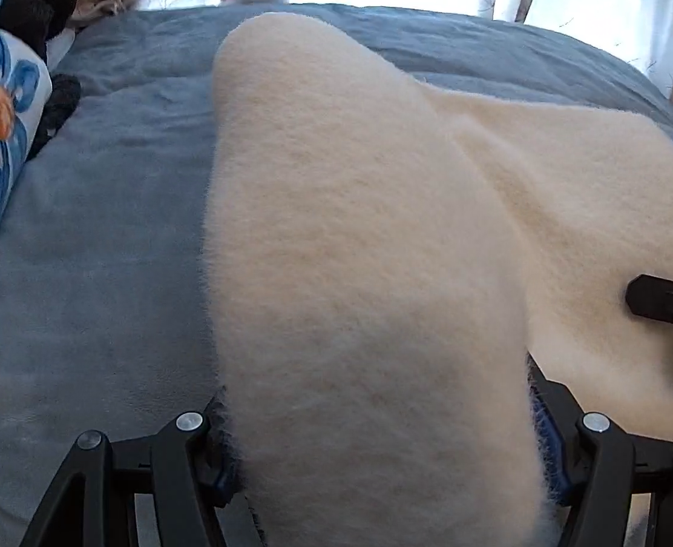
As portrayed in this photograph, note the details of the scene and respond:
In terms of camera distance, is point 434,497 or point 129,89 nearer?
point 434,497

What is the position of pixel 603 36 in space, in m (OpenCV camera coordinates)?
(0.815, -0.745, 0.765)

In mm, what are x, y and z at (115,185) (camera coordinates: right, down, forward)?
(-239, -87, 339)

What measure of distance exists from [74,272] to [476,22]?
975mm

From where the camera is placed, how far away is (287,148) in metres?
0.092

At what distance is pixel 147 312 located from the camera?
0.275 m

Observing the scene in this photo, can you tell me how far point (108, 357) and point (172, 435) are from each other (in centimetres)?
23.3

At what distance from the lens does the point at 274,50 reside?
0.117m

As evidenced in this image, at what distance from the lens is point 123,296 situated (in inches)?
11.04

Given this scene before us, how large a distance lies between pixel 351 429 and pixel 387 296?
28mm

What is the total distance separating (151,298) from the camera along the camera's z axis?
0.926 ft

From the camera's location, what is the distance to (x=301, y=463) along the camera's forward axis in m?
0.066

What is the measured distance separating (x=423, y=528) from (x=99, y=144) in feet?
1.605

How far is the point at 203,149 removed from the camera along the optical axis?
0.371 metres

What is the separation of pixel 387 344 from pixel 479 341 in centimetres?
2.1

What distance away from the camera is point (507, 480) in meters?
0.063

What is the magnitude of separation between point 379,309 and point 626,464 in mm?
63

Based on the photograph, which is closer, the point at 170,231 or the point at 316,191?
the point at 316,191

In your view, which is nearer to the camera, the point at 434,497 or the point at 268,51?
the point at 434,497

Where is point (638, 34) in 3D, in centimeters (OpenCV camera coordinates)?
(97.3, -79.4, 73.1)

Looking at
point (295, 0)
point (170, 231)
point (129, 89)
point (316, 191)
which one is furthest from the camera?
point (295, 0)

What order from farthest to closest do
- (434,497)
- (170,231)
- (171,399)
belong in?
(170,231) → (171,399) → (434,497)

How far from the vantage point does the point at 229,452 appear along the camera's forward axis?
7.6 cm
